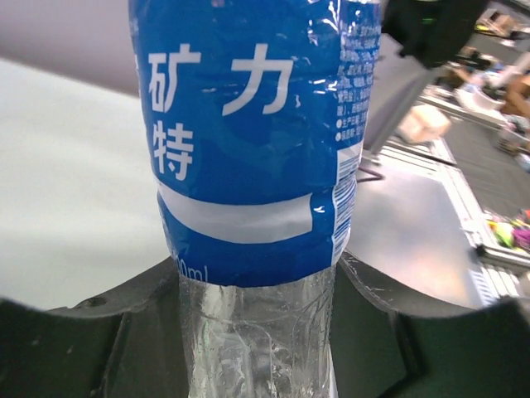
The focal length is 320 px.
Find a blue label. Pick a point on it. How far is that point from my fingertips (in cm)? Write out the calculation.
Where the fingertips would meet: at (263, 240), depth ~ 14.9 cm
Blue label: at (254, 87), depth ~ 6.6 cm
Ahead = object depth - fingertip depth = 6.6 - 14.9 = -8.3 cm
Right of the fingertips ~ -0.1 cm
Down from the fingertips ~ -4.1 cm
Total distance = sqrt(ahead**2 + right**2 + down**2) = sqrt((-8.3)**2 + (-0.1)**2 + (-4.1)**2) = 9.3 cm
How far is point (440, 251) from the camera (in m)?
0.68
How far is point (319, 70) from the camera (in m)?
0.07
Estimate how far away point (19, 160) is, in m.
0.51
